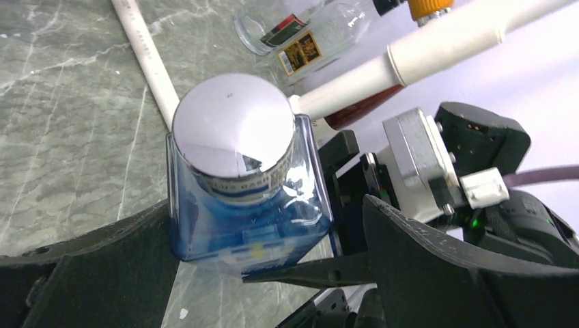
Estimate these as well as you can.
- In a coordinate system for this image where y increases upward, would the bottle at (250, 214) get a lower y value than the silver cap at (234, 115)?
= yes
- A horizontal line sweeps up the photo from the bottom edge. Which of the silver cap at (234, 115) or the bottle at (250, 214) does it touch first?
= the bottle
